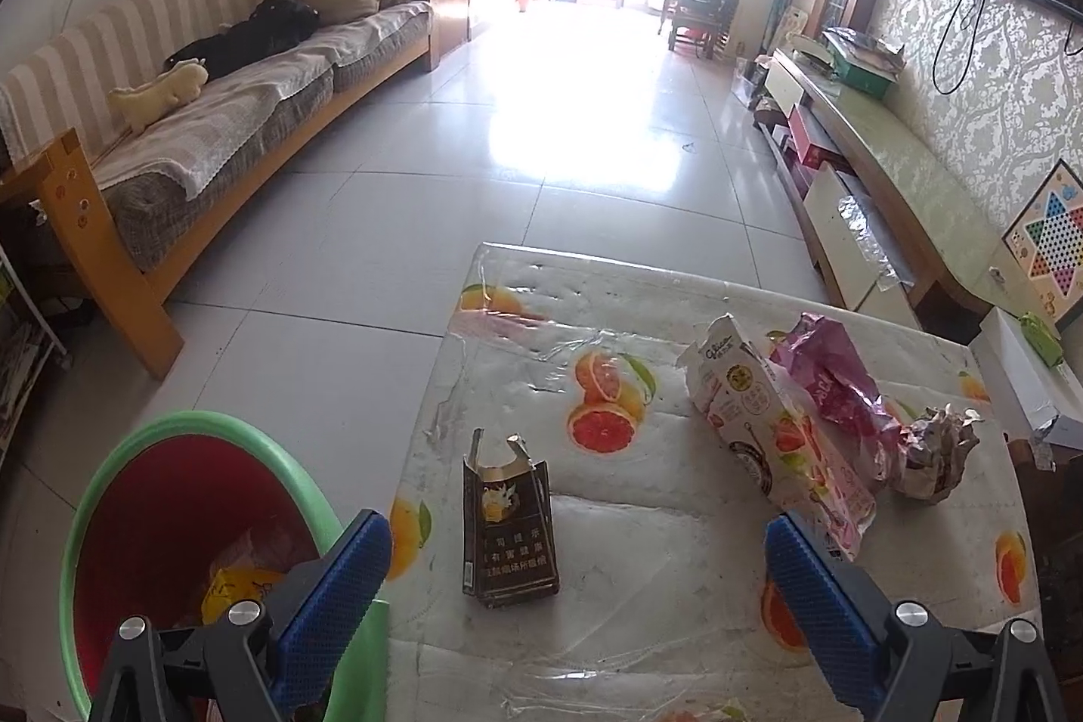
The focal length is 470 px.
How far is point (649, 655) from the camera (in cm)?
21.0
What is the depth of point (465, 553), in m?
0.22
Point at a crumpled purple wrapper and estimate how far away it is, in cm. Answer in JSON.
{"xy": [829, 385], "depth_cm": 30.0}
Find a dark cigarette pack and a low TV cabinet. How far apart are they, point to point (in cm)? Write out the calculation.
Dark cigarette pack: pixel (509, 529), depth ≈ 22.4 cm
Low TV cabinet: pixel (882, 166), depth ≈ 78.0 cm
Gap across the image ≈ 89.7 cm
Depth gap = 78.0 − 22.4 = 55.6 cm
Straight-line distance = √(gap across the image² + depth gap²) = √(89.7² + 55.6²) = 105.5 cm
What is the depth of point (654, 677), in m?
0.20
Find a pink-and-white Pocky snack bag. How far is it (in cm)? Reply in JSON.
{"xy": [780, 442], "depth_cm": 22.6}
